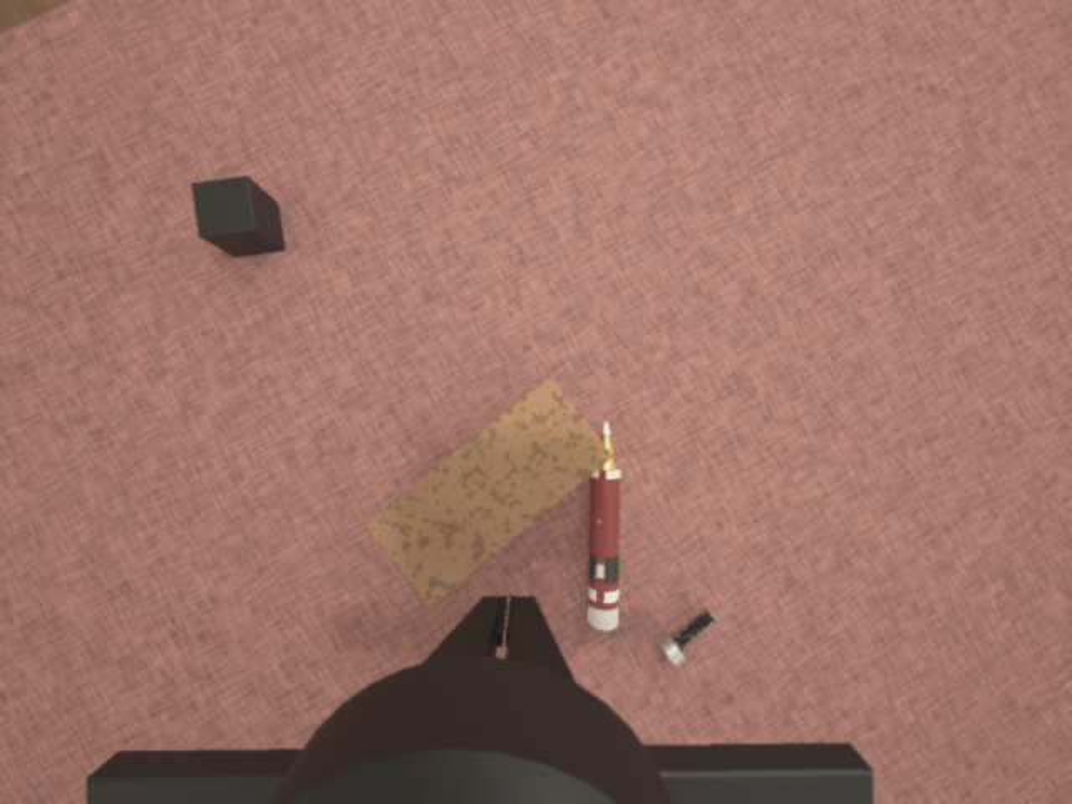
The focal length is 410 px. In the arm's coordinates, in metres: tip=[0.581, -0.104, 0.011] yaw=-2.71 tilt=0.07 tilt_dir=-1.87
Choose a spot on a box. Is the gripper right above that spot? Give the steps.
Box: at (488, 491)
Going straight down, the gripper lands at: (512, 526)
Offset right in the picture ≈ -0.007 m
Offset up in the picture ≈ 0.034 m
Picture right, in the arm's axes = (cos(yaw), sin(yaw)) = (cos(-2.71), sin(-2.71)) = (-0.908, -0.418)
Picture up, in the arm's axes = (-sin(yaw), cos(yaw)) = (0.418, -0.908)
Move = offset right × picture right + offset up × picture up = -0.007 × (-0.908, -0.418) + 0.034 × (0.418, -0.908) = (0.021, -0.028) m
Target = tip + move = (0.581, -0.104) + (0.021, -0.028) = (0.602, -0.132) m
Distance to move = √(0.021² + (-0.028)²) = 0.035 m
Lined up (within 0.02 m)? 0.035 ≥ 0.02, so no
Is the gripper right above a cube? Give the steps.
Cube: at (238, 216)
Going straight down, the gripper lands at: (512, 526)
Offset right in the picture ≈ -0.130 m
Offset up in the picture ≈ 0.160 m
Picture right, in the arm's axes = (cos(yaw), sin(yaw)) = (cos(-2.71), sin(-2.71)) = (-0.908, -0.418)
Picture up, in the arm's axes = (-sin(yaw), cos(yaw)) = (0.418, -0.908)
Move = offset right × picture right + offset up × picture up = -0.130 × (-0.908, -0.418) + 0.160 × (0.418, -0.908) = (0.185, -0.091) m
Target = tip + move = (0.581, -0.104) + (0.185, -0.091) = (0.766, -0.195) m
Distance to move = √(0.185² + (-0.091)²) = 0.206 m
Lined up (within 0.02 m)? 0.206 ≥ 0.02, so no
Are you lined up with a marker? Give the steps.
Marker: at (603, 541)
Going straight down, the gripper lands at: (512, 526)
Offset right in the picture ≈ 0.047 m
Offset up in the picture ≈ -0.005 m
Picture right, in the arm's axes = (cos(yaw), sin(yaw)) = (cos(-2.71), sin(-2.71)) = (-0.908, -0.418)
Picture up, in the arm's axes = (-sin(yaw), cos(yaw)) = (0.418, -0.908)
Move = offset right × picture right + offset up × picture up = 0.047 × (-0.908, -0.418) + (-0.005) × (0.418, -0.908) = (-0.045, -0.015) m
Target = tip + move = (0.581, -0.104) + (-0.045, -0.015) = (0.536, -0.119) m
Distance to move = √((-0.045)² + (-0.015)²) = 0.047 m
Lined up (within 0.02 m)? 0.047 ≥ 0.02, so no
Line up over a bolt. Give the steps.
Bolt: at (682, 637)
Going straight down, the gripper lands at: (512, 526)
Offset right in the picture ≈ 0.090 m
Offset up in the picture ≈ -0.059 m
Picture right, in the arm's axes = (cos(yaw), sin(yaw)) = (cos(-2.71), sin(-2.71)) = (-0.908, -0.418)
Picture up, in the arm's axes = (-sin(yaw), cos(yaw)) = (0.418, -0.908)
Move = offset right × picture right + offset up × picture up = 0.090 × (-0.908, -0.418) + (-0.059) × (0.418, -0.908) = (-0.106, 0.016) m
Target = tip + move = (0.581, -0.104) + (-0.106, 0.016) = (0.475, -0.088) m
Distance to move = √((-0.106)² + 0.016²) = 0.107 m
Lined up already (within 0.02 m)? 0.107 ≥ 0.02, so no
